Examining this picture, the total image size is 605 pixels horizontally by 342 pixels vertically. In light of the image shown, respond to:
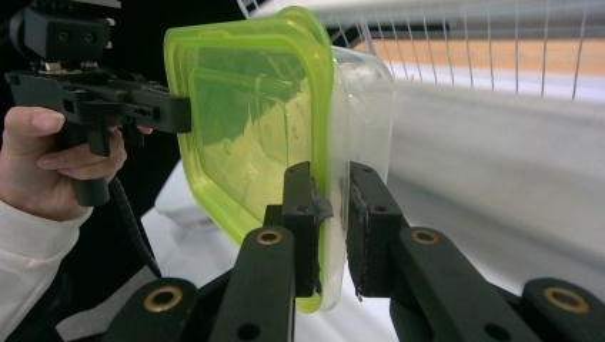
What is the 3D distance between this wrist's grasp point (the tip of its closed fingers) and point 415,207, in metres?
0.24

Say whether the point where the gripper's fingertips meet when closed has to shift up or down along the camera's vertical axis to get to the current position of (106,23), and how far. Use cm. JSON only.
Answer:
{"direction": "up", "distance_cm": 11.9}

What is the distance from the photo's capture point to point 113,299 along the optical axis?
139.0 cm

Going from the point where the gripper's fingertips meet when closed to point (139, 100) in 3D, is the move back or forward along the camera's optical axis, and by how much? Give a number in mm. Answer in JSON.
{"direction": "forward", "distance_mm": 99}

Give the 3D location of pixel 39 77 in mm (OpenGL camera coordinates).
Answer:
(-167, 60, -196)

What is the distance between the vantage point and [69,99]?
192mm

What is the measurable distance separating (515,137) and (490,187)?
65 mm

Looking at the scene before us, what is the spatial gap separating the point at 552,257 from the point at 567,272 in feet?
0.04

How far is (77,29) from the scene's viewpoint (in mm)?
212

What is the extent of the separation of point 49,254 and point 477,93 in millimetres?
476

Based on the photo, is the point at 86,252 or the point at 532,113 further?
the point at 86,252

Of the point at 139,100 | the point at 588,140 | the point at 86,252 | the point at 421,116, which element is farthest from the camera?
the point at 86,252

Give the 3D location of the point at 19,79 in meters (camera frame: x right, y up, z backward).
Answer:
(-0.185, 0.061, -0.202)

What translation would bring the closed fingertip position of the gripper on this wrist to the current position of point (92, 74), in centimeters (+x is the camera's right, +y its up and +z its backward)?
(-16.3, 8.0, -11.3)

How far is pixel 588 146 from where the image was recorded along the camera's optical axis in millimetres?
265

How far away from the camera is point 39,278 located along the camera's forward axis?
0.28 metres

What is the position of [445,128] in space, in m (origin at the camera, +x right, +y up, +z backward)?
(0.168, 0.050, -0.358)

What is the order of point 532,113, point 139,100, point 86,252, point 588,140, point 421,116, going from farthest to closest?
1. point 86,252
2. point 421,116
3. point 532,113
4. point 588,140
5. point 139,100

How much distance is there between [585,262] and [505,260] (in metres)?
0.05

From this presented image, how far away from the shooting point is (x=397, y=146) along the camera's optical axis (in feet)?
1.25

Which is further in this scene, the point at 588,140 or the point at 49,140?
the point at 588,140

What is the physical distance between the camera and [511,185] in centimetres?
27.5

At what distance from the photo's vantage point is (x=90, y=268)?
4.042 ft

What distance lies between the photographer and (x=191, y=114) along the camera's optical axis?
22.1cm

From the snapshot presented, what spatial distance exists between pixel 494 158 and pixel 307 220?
29.6 cm

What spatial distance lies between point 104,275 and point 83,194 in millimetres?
1282
